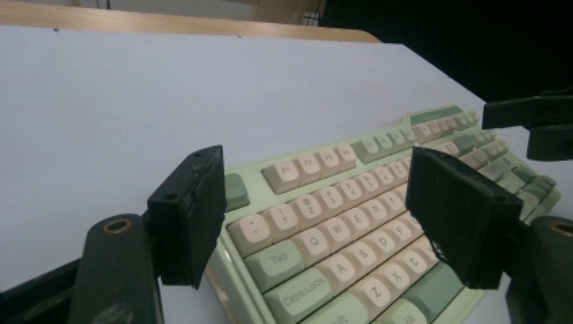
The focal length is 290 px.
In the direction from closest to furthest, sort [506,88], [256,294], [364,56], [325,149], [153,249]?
1. [153,249]
2. [256,294]
3. [325,149]
4. [364,56]
5. [506,88]

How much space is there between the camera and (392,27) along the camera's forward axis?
1179 mm

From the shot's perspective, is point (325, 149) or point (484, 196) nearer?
point (484, 196)

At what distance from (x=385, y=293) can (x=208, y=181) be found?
0.117 meters

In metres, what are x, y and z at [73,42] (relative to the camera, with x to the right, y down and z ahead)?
(-0.197, -0.111, 0.270)

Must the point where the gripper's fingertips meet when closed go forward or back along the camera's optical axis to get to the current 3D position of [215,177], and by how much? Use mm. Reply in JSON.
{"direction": "back", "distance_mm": 19}

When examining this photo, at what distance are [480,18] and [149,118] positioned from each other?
1027 mm

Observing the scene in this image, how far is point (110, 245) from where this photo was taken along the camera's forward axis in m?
0.061

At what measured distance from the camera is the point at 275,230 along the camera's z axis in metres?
0.154

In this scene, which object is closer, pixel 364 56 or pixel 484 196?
pixel 484 196

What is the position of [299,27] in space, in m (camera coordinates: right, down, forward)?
(0.023, -0.243, 0.527)

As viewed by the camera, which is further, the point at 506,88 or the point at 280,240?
the point at 506,88

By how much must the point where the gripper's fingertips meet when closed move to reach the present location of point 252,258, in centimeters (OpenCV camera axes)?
(-2.6, 4.5, 3.0)

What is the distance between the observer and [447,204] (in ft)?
0.275

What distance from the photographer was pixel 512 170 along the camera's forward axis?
1.010ft

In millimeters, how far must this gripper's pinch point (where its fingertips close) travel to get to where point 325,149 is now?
98

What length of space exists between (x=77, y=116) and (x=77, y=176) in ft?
0.188

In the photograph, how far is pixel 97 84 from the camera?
240mm

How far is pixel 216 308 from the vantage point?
5.90 inches

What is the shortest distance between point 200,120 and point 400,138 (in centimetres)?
17.2

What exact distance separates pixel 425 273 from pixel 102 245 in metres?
0.171

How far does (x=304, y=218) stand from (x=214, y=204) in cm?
8.4

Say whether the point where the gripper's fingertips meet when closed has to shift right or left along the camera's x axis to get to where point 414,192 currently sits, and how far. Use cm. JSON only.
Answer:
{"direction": "right", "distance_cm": 3.5}

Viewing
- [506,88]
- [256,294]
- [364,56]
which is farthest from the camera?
[506,88]

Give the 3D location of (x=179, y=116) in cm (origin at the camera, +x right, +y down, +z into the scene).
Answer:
(-8.9, -3.8, 24.4)

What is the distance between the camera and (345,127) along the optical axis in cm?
31.3

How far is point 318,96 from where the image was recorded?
0.344 m
